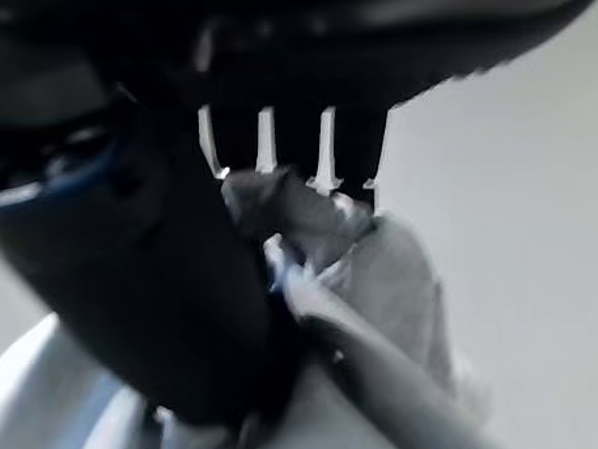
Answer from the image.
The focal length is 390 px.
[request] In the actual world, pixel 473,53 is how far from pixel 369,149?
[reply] ~0.069 meters.
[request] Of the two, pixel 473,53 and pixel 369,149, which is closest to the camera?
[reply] Pixel 473,53.
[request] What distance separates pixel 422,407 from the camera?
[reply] ~0.069 meters.
